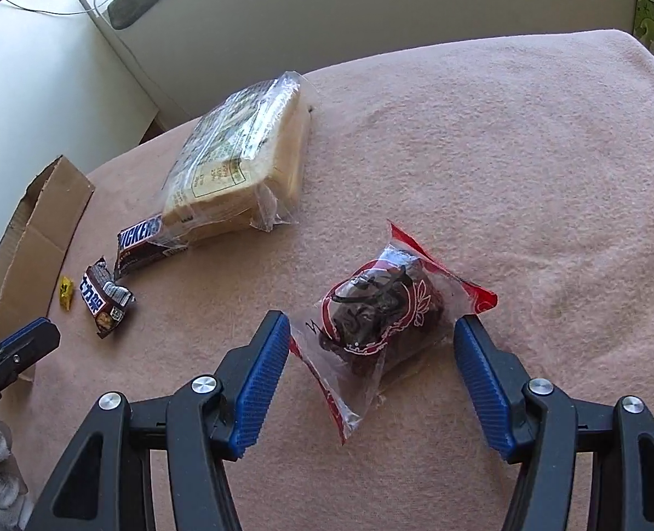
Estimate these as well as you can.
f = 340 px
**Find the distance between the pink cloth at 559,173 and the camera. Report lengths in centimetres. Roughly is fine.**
13 cm

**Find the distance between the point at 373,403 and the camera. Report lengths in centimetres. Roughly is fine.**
12 cm

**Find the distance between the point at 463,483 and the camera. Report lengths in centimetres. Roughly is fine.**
9 cm

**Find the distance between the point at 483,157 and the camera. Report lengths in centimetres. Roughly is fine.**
15 cm

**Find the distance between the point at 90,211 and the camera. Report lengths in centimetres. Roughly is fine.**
31 cm

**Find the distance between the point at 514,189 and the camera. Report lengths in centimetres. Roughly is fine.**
14 cm

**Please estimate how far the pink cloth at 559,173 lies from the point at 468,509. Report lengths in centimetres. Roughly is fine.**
15 cm

